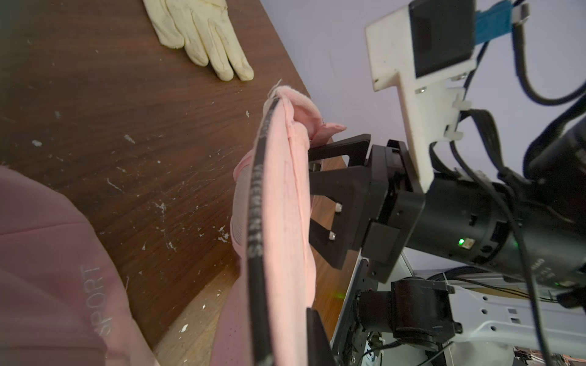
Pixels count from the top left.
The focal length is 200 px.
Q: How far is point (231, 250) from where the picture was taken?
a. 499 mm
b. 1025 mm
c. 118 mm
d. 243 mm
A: d
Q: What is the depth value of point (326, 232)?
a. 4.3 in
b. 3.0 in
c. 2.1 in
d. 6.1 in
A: d
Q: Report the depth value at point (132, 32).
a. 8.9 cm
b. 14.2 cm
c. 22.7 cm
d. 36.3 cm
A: c
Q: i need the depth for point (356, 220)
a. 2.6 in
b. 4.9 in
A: b
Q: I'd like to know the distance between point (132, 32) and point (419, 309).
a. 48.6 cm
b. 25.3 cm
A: a
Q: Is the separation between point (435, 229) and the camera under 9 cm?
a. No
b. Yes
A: a
